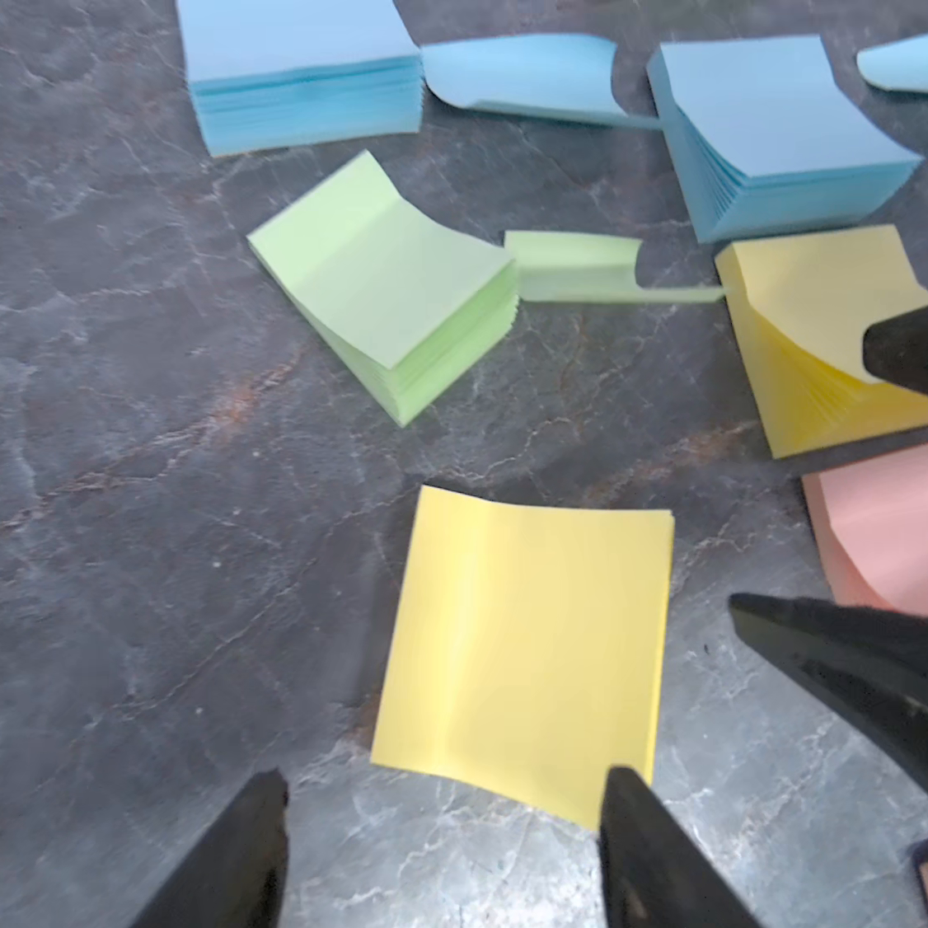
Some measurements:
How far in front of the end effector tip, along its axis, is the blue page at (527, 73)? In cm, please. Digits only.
19.9
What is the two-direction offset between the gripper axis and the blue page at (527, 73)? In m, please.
0.037 to the right; 0.125 up
